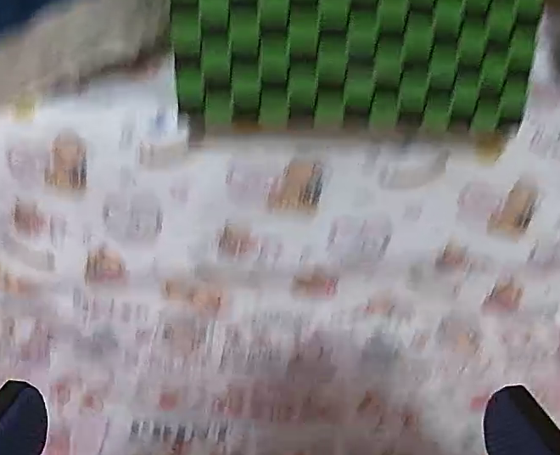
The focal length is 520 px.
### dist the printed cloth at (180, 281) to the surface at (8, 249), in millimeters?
118 mm

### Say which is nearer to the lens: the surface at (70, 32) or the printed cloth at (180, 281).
The surface at (70, 32)

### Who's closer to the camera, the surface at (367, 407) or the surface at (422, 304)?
The surface at (367, 407)

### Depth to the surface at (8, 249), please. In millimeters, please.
311 mm

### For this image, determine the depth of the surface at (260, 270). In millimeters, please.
316 mm

